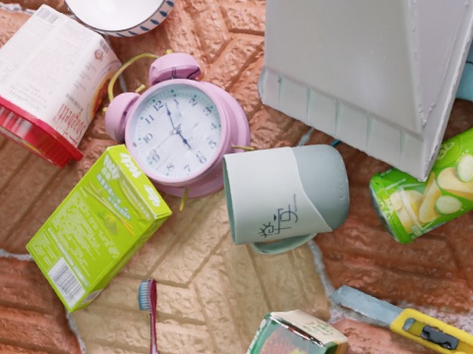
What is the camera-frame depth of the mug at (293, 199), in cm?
83.7
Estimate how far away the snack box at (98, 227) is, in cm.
86.2
